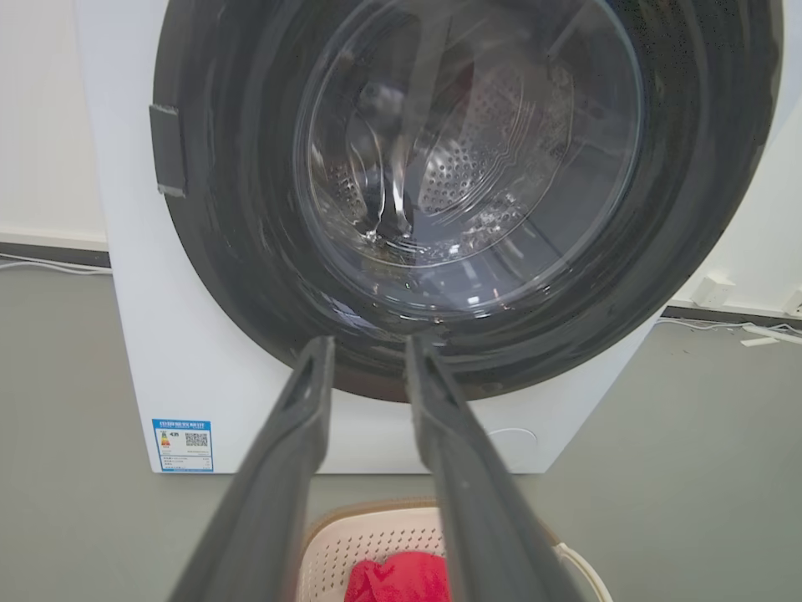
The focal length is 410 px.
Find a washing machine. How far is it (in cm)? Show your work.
Pixel: (453, 170)
Opposite edges: (108, 236), (718, 236)
Apparent size = 718 - 108 = 610 px
Real size: about 53.3 cm
Depth = focal length * real size / apparent size = 410 * 53.3 / 610 = 35.8 cm
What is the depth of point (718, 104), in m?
0.295
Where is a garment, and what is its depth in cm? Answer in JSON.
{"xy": [408, 579], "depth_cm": 41.0}
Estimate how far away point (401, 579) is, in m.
0.410
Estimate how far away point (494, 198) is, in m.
0.408
